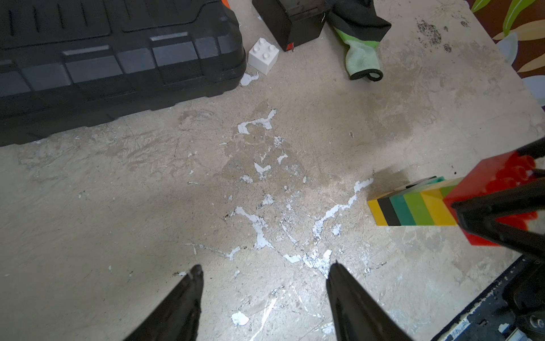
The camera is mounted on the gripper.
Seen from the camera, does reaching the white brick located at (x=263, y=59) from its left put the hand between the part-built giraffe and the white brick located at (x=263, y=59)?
no
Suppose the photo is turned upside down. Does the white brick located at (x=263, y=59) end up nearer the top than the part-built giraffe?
no
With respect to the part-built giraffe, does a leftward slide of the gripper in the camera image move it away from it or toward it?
away from it
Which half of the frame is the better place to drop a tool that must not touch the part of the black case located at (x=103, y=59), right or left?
right
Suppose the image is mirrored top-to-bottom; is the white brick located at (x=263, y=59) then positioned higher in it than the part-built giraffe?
no
